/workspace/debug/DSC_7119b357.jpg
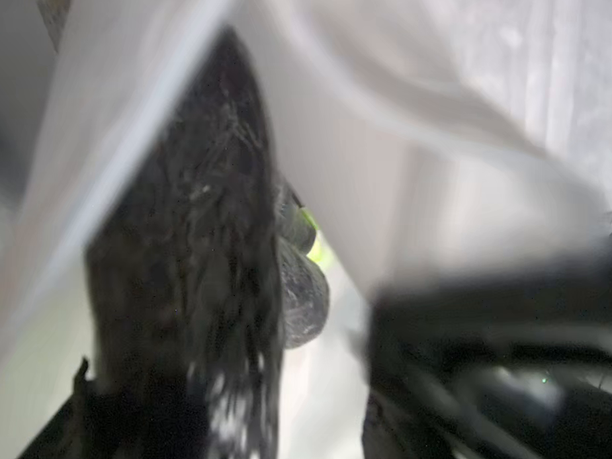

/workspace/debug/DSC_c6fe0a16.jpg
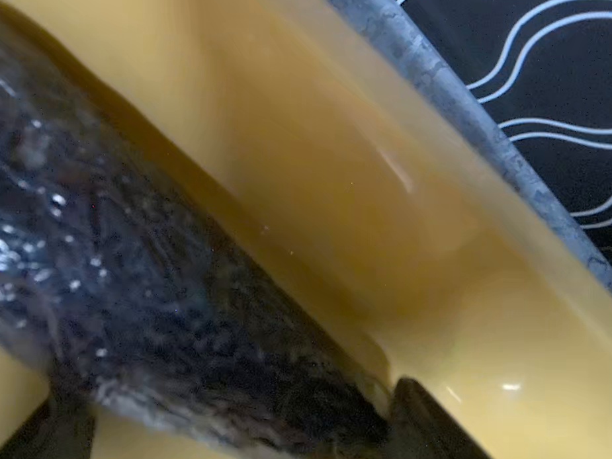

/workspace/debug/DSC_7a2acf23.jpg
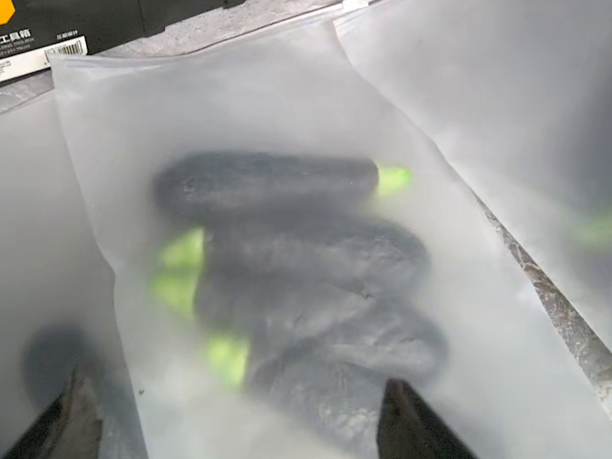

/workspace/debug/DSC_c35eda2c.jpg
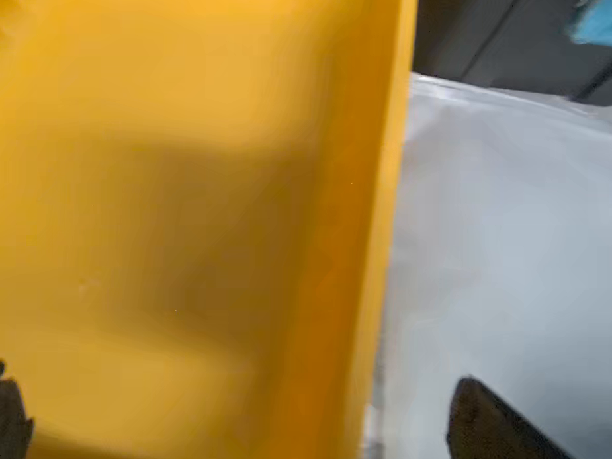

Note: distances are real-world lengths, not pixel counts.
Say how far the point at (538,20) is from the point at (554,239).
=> 9.9 centimeters
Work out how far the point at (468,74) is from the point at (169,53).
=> 17.0 centimeters
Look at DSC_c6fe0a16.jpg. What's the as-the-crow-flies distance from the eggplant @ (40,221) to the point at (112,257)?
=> 1.2 centimeters
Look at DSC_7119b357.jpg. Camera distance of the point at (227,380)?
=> 8.9 centimeters
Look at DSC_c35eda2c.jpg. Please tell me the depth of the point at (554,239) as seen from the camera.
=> 24.1 centimeters
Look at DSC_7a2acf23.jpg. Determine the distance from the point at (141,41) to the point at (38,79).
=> 7.8 centimeters
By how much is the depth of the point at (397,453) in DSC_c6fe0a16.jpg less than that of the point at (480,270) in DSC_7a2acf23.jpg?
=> 20.8 centimeters
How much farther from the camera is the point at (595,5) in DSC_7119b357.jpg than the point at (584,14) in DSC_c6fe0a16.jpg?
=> 27.5 centimeters
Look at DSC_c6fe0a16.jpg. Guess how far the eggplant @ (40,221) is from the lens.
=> 6.0 centimeters
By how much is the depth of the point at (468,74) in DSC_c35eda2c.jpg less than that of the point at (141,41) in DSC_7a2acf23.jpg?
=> 5.5 centimeters
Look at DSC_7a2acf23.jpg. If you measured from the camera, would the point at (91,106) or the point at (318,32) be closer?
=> the point at (91,106)
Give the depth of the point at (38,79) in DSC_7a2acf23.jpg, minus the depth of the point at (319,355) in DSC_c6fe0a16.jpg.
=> 18.2 centimeters
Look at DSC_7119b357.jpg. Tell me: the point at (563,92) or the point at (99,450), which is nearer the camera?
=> the point at (99,450)
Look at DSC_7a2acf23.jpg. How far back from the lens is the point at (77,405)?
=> 8.7 centimeters
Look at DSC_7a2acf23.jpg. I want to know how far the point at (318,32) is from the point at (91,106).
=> 18.1 centimeters
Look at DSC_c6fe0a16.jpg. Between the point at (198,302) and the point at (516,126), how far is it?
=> 18.5 centimeters
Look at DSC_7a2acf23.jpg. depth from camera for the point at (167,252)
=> 26.7 centimeters
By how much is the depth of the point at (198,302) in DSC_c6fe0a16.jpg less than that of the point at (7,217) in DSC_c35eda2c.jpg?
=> 12.7 centimeters
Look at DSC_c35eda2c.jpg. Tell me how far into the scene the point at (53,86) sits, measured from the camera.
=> 22.6 centimeters
